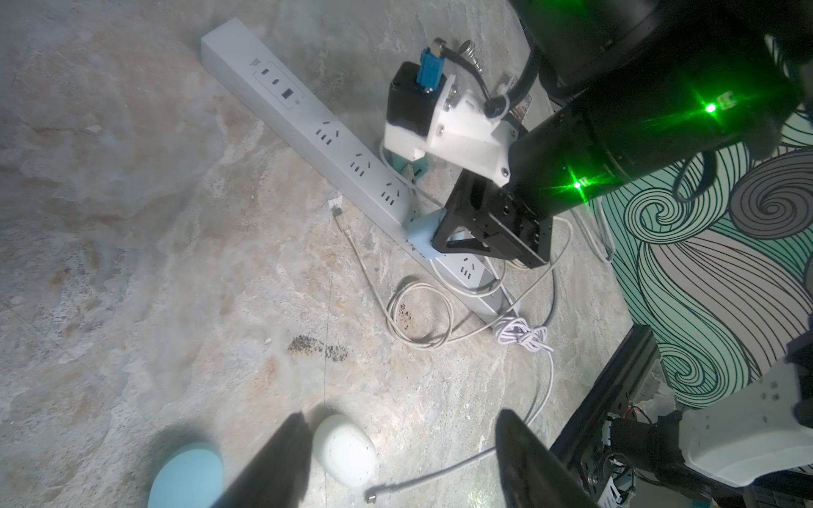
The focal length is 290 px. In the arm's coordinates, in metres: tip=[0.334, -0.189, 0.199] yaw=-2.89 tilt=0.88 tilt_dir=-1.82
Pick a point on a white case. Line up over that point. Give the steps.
White case: pixel (345, 449)
Spot straight below the gripper: (293, 372)
Error right in the image ~ 0.044 m
Error up in the image ~ -0.059 m
Image right, in the arm's axes = (cos(yaw), sin(yaw)) = (cos(-2.89), sin(-2.89)) = (-0.969, -0.249)
Image up, in the arm's axes = (-sin(yaw), cos(yaw)) = (0.249, -0.969)
Move = error right * image right + error up * image up = 0.044 * (-0.969, -0.249) + (-0.059) * (0.249, -0.969) = (-0.057, 0.046) m
New position = tip + move = (0.334, -0.189) + (-0.057, 0.046) = (0.277, -0.143) m
Distance to move = sqrt((-0.057)**2 + 0.046**2) = 0.073 m
Already lined up (within 0.02 m)? 0.073 >= 0.02, so no
